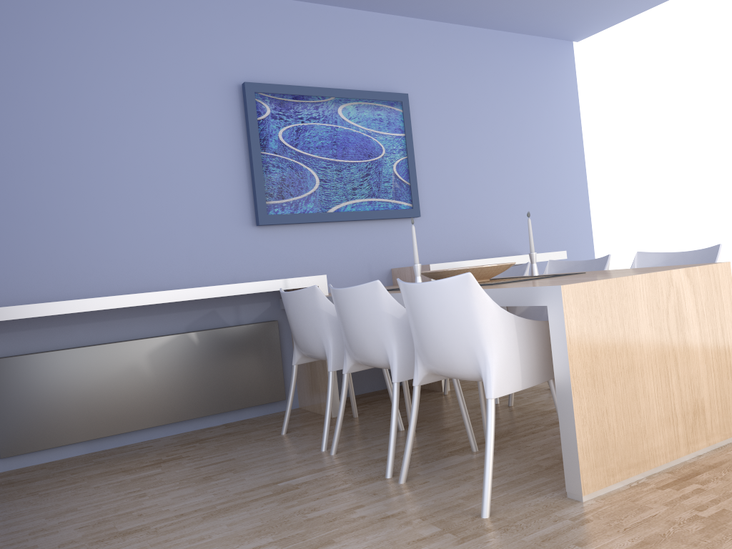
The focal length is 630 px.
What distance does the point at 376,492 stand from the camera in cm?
239

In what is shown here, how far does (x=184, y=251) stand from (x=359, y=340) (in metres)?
1.55

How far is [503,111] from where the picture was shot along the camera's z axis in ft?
17.0

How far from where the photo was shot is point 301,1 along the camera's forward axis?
428cm

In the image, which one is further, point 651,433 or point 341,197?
point 341,197

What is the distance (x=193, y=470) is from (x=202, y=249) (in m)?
1.42

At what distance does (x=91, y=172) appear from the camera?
355cm

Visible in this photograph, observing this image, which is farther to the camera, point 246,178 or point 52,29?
point 246,178

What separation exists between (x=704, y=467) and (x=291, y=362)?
250 cm

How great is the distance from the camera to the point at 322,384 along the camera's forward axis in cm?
380

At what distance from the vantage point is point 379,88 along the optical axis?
457 centimetres

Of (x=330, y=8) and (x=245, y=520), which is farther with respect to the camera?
(x=330, y=8)

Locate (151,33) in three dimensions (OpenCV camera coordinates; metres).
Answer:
(-1.27, -1.43, 3.76)

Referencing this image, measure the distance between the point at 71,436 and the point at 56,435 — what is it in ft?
0.24

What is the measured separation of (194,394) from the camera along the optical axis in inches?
146

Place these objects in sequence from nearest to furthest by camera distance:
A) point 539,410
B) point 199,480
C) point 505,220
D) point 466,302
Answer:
point 466,302
point 199,480
point 539,410
point 505,220

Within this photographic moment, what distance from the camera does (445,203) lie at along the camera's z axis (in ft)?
15.8

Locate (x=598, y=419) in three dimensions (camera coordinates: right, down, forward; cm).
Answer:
(79, 49, 214)

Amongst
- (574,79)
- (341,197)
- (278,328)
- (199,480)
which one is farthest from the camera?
(574,79)

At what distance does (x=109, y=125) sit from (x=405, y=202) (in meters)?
2.01

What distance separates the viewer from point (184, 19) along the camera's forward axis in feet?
12.7

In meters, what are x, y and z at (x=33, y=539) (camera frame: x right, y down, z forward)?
(-1.19, 0.95, 2.26)

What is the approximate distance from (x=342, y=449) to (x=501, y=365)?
46.3 inches
